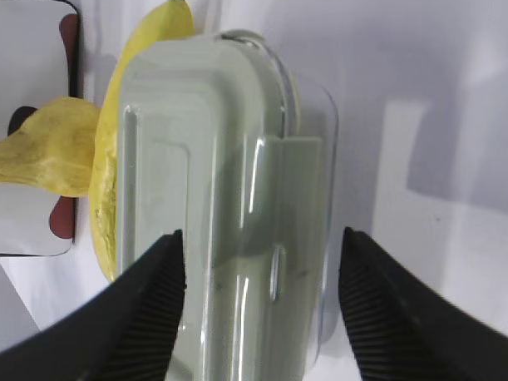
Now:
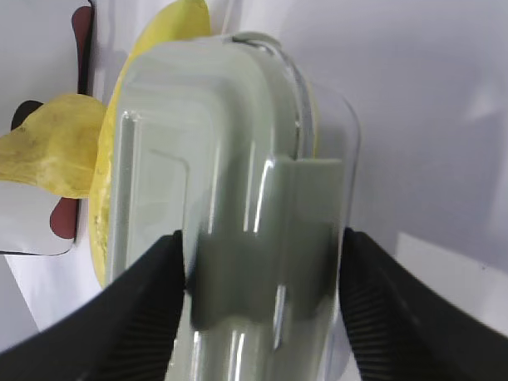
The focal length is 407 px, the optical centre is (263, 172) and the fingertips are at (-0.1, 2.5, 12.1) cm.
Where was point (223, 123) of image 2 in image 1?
[218, 110]
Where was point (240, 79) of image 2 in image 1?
[232, 71]
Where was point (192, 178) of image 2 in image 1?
[193, 161]
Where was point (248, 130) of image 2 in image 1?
[240, 115]
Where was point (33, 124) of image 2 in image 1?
[31, 127]
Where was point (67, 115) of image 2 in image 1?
[63, 117]
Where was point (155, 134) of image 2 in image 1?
[156, 124]
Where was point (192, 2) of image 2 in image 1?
[176, 4]
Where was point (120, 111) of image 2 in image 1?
[122, 105]
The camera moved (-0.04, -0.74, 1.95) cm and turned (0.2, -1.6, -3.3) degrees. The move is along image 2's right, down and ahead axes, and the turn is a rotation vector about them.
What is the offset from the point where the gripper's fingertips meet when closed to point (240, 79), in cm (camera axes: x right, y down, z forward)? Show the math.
Match in image 1: (232, 71)
Lens distortion: small
With the camera's turn undone = (232, 71) rotated by (-0.2, 1.6, 3.3) degrees = (249, 71)
Shift in x = 249 - 240 = 9 px, too small to triangulate
Depth by eye ~ 10.8 cm
Right of the camera = (x - centre x) * depth / focal length = (240 - 263) * 10.8 / 407 = -0.6 cm
Down from the camera = (y - centre y) * depth / focal length = (79 - 172) * 10.8 / 407 = -2.5 cm
From the fingertips = (right, down, depth) - fingertips = (-0.6, -2.5, 10.8) - (-0.1, 2.5, 12.1) = (-0.5, -5.0, -1.3) cm
Would the fingertips close on that exact spot? no
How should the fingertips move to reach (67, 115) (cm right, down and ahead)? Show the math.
Match in image 1: (63, 117)
Lens distortion: small
With the camera's turn undone = (63, 117) rotated by (-0.2, 1.6, 3.3) degrees = (80, 108)
Shift in x = 80 - 67 = 13 px
Pixels from centre = 80 - 263 = -183 px
Depth = (focal length * move right - pixels from centre * move ahead) / shift = (407 * (-0.04) - (-183) * 1.95) / 13 = (-16.28 - (-356.85)) / 13 = 340.57 / 13 = 26.2 cm
Right of the camera = (x - centre x) * depth / focal length = (67 - 263) * 26.2 / 407 = -12.6 cm
Down from the camera = (y - centre y) * depth / focal length = (115 - 172) * 26.2 / 407 = -3.7 cm
From the fingertips = (right, down, depth) - fingertips = (-12.6, -3.7, 26.2) - (-0.1, 2.5, 12.1) = (-12.5, -6.2, 14.1) cm
Would the fingertips close on that exact spot? no
